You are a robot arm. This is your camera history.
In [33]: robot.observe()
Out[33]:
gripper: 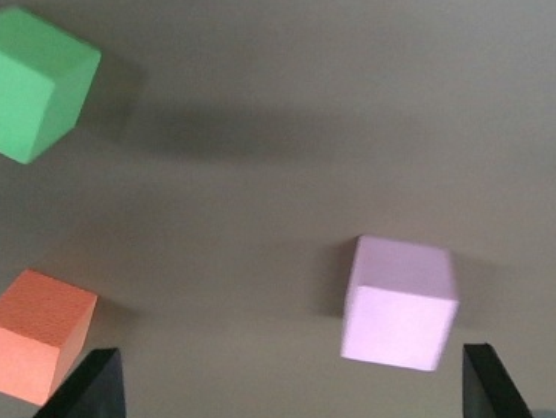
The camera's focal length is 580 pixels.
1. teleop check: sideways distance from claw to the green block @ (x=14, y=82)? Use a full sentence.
Centering the tool tip on the green block @ (x=14, y=82) calls for a sideways translation of 16.7 centimeters to the left.
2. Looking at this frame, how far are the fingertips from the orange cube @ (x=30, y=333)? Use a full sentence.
The distance separating the orange cube @ (x=30, y=333) from the fingertips is 32.8 centimeters.
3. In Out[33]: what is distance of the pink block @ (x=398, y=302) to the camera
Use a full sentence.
Measured from the camera, the pink block @ (x=398, y=302) is 36.4 centimeters away.
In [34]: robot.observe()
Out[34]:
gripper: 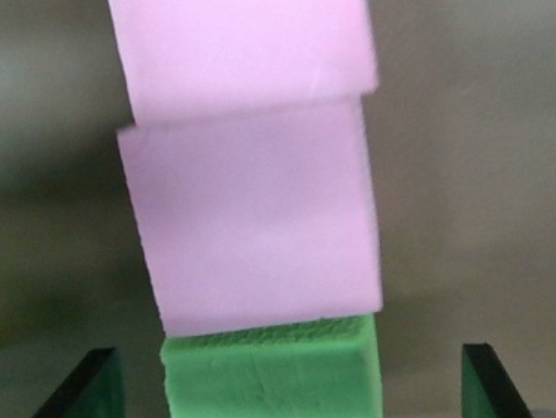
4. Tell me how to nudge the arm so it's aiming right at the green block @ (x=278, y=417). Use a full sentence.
To aim the arm at the green block @ (x=278, y=417), jog it 0.5 centimeters to the left and 1.9 centimeters down.
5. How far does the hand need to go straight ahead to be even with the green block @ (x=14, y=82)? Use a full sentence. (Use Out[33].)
The along-axis distance from the fingertips to the green block @ (x=14, y=82) works out to 17.0 centimeters.
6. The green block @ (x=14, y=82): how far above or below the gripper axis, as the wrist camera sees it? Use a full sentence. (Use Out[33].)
The vertical component of the green block @ (x=14, y=82)'s offset from the gripper axis, in the wrist image, is 7.4 centimeters up.
